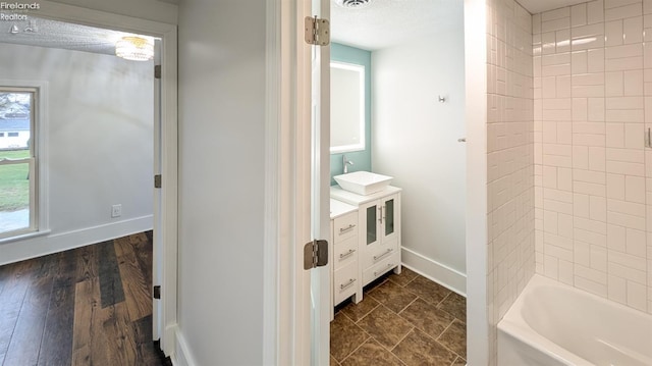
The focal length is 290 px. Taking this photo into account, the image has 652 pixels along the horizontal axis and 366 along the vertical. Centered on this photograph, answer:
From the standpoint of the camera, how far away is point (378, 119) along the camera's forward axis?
318cm

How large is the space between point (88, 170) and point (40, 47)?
54.5 inches

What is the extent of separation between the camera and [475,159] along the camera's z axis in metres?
1.48

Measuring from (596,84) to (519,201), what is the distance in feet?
2.66

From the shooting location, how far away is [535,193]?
198 cm

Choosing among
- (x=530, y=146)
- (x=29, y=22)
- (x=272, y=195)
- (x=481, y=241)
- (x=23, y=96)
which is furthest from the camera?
(x=23, y=96)

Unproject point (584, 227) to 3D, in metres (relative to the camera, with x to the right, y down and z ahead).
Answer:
(1.63, 0.28, 1.82)

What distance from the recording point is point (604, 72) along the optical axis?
1679 mm

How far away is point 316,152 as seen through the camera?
0.89 m

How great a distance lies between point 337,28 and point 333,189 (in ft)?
4.68

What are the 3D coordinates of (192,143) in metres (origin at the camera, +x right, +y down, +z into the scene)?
(-0.72, -0.21, 1.56)

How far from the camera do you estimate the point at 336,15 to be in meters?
2.20

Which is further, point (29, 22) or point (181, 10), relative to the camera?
point (29, 22)

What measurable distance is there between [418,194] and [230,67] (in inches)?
90.5

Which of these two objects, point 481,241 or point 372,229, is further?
point 372,229

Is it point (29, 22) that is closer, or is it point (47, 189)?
point (29, 22)

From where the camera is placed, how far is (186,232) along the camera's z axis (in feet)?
5.53

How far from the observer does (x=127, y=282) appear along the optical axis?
2.79 metres

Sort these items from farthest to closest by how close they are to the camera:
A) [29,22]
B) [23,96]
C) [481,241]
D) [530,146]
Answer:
[23,96] → [29,22] → [530,146] → [481,241]

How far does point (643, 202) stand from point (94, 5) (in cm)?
312

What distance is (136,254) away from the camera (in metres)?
3.40

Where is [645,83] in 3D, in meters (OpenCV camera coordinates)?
(1.73, -0.54, 1.57)

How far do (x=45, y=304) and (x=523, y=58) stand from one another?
402 centimetres
